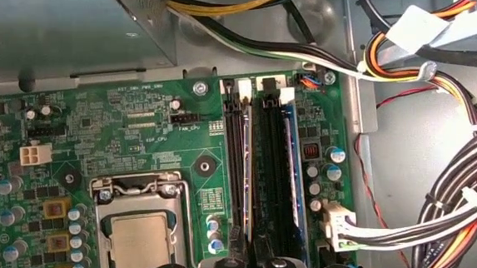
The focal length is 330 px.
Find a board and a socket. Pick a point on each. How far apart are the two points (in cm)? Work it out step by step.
Board: pixel (131, 116), depth ≈ 18.5 cm
Socket: pixel (139, 241), depth ≈ 17.7 cm
Offset across the image ≈ 6.8 cm
Depth offset = 18.5 - 17.7 = 0.8 cm
Distance = √(offset across the image² + depth offset²) = √(6.8² + 0.8²) = 6.8 cm
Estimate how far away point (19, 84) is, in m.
0.191
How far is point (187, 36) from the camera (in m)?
0.196
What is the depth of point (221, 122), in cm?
18.6
